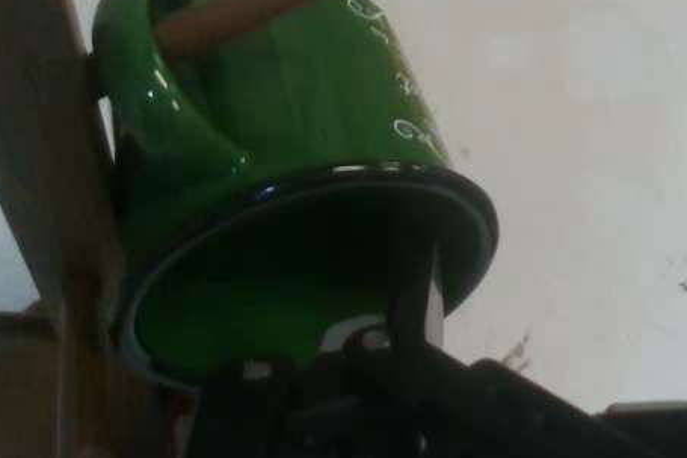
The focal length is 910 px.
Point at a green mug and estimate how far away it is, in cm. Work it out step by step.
Position in the image: (277, 157)
Edge pixels: (115, 181), (448, 158)
Apparent size = √((448 − 115)² + (181 − 158)²) = 334 px
Real size ≈ 7.4 cm
Distance = focal length × real size ÷ apparent size = 910 × 7.4 ÷ 334 = 20.2 cm
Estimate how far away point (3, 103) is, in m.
0.169
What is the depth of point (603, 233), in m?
0.500
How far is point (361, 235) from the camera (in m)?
0.251
